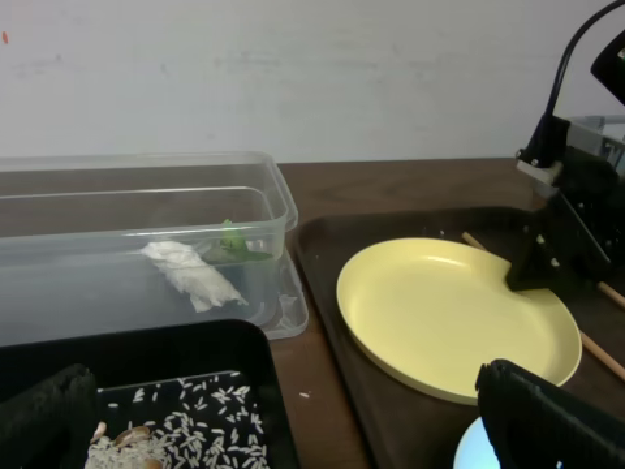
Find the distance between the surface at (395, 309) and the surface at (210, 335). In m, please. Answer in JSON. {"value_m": 0.162}
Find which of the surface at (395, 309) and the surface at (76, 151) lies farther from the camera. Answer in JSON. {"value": "surface at (76, 151)"}
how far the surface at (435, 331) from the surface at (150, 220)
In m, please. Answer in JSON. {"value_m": 0.264}
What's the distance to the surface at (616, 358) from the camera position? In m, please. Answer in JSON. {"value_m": 0.339}
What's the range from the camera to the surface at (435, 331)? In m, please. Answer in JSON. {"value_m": 0.345}
